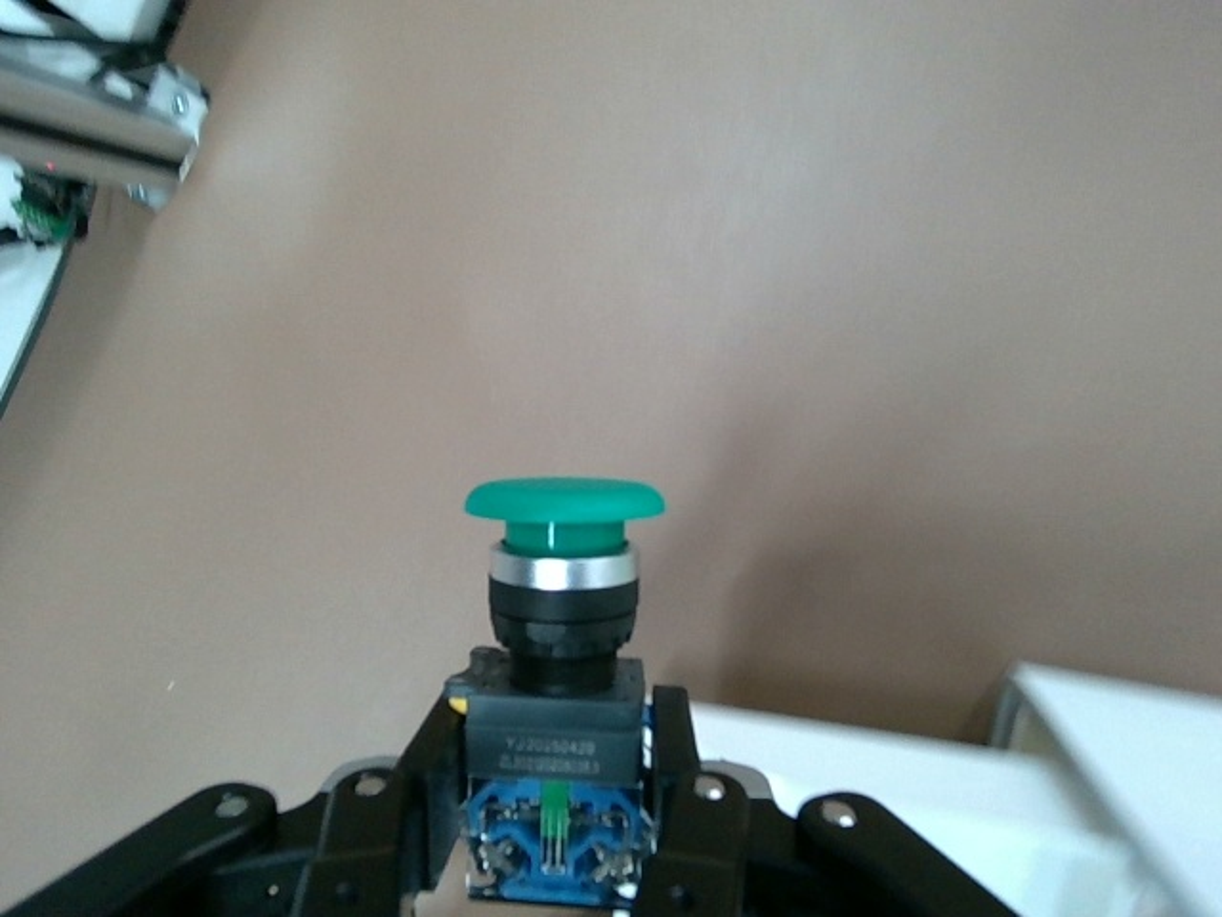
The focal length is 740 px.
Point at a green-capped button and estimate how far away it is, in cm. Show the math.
Pixel: (558, 516)
Edges: (478, 517), (650, 517)
Size in pixels = 650 − 478 = 172 px
Actual size ≈ 3.4 cm
Distance from the camera = focal length × actual size / size in pixels = 740 × 3.4 / 172 = 14.6 cm
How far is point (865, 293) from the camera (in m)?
0.391
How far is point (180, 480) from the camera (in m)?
0.488
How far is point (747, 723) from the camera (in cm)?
36.2
